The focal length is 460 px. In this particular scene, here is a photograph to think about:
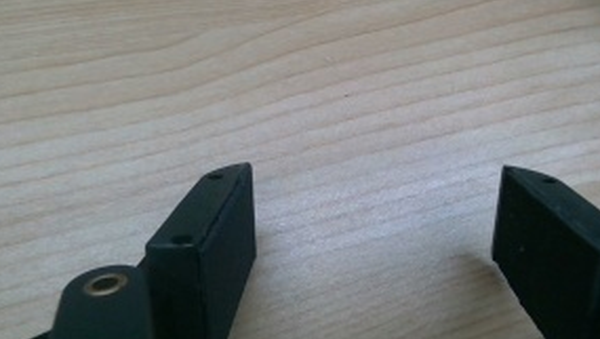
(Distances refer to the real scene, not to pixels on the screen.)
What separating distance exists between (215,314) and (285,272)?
0.037m

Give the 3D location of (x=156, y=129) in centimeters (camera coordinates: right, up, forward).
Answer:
(-3.9, 1.1, 12.8)

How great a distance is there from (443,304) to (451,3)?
4.05 inches

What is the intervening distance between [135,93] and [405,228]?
8.4cm

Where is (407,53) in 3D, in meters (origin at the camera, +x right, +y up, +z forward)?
(0.034, 0.036, 0.141)

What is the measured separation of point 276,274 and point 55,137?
0.233ft

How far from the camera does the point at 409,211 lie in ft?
0.376

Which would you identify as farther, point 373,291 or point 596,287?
point 373,291

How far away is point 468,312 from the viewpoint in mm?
102

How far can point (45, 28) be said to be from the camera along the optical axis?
0.483 ft

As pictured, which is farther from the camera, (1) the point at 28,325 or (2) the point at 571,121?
(2) the point at 571,121

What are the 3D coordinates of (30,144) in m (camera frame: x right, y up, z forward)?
(-0.071, 0.007, 0.126)

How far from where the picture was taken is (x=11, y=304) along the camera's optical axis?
0.105m

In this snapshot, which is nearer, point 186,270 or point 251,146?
point 186,270

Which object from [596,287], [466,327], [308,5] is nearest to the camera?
[596,287]

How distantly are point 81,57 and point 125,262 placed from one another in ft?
0.222

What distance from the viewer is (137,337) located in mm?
54

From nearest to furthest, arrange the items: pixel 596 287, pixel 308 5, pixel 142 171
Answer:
pixel 596 287, pixel 142 171, pixel 308 5

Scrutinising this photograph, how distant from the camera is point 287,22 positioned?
0.486 feet

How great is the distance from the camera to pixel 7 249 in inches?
4.38

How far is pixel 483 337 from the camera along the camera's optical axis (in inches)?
3.90

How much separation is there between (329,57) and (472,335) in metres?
0.088

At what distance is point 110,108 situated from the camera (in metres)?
0.131
